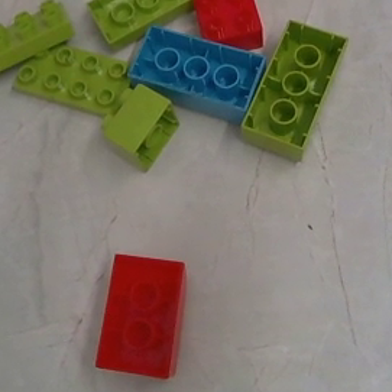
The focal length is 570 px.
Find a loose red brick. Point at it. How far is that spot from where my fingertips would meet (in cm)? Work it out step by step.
Where the fingertips would meet: at (193, 329), depth: about 9.3 cm
Loose red brick: at (142, 314), depth: about 24.4 cm
Forward = object depth - fingertip depth = 24.4 - 9.3 = 15.1 cm
Right of the fingertips: about -2.1 cm
Down from the fingertips: about 5.1 cm
Total distance = sqrt(forward^2 + right^2 + down^2) = sqrt(15.1^2 + (-2.1)^2 + 5.1^2) = 16.1 cm
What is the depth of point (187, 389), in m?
0.250
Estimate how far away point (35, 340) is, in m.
0.266
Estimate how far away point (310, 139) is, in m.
0.286
